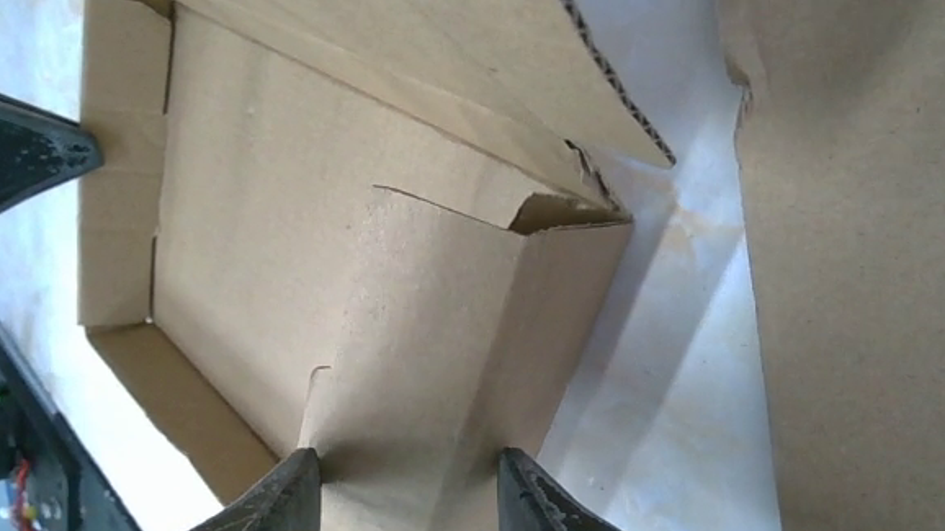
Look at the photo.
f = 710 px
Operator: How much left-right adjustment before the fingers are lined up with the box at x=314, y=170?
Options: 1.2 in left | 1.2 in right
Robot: 1.2 in left
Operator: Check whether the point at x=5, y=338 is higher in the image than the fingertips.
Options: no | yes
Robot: yes
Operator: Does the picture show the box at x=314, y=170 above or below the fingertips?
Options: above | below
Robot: above
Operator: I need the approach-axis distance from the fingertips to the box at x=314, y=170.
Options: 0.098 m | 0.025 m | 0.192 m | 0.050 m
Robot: 0.098 m
